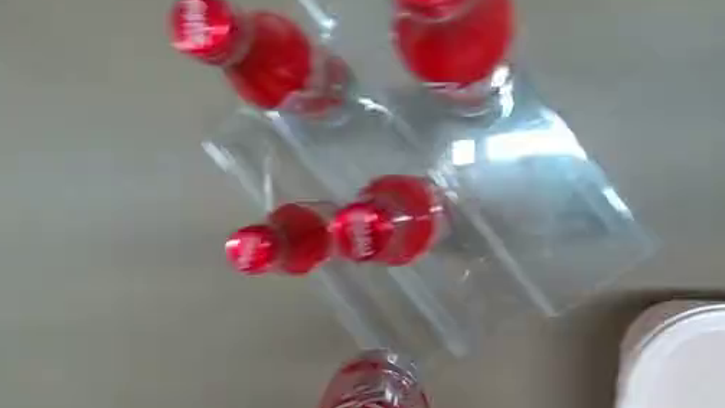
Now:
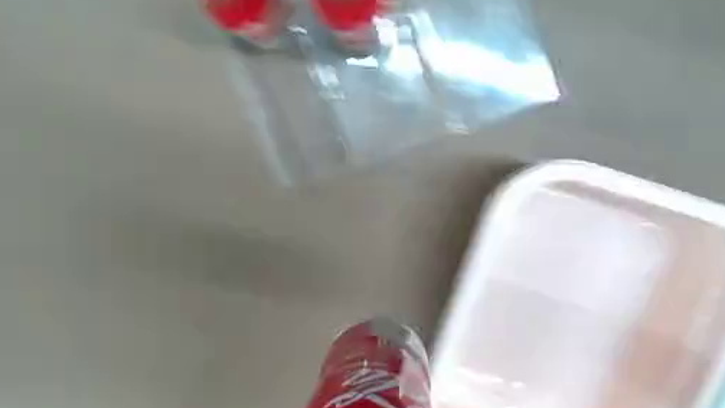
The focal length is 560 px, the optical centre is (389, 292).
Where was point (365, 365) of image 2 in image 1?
moved
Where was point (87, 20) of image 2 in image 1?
[192, 275]
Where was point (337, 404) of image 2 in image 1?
moved
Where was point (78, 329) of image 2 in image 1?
out of view
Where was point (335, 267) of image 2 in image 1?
out of view
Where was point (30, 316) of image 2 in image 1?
out of view
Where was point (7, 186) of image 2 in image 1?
out of view
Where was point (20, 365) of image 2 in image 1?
out of view
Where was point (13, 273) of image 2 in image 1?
out of view
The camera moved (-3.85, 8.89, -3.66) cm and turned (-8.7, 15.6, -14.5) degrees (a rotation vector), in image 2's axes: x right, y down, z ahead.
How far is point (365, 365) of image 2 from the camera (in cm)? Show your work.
In image 1: it moved, so can't triangulate
Estimated depth ≈ 20.7 cm
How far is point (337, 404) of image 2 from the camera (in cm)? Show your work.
In image 1: it moved, so can't triangulate
Estimated depth ≈ 17.6 cm
